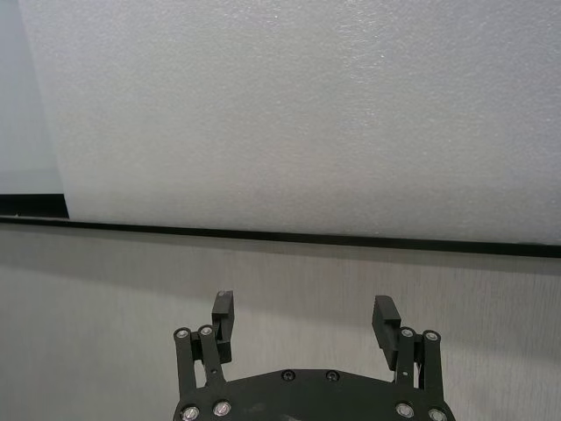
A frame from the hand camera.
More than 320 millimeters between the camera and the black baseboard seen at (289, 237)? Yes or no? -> yes
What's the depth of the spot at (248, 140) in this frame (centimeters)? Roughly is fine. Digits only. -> 42
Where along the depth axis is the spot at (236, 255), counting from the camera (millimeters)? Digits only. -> 504
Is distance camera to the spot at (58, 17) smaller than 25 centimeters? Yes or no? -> no
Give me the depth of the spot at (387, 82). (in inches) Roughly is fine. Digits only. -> 12
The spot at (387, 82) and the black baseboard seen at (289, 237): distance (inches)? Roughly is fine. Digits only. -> 8
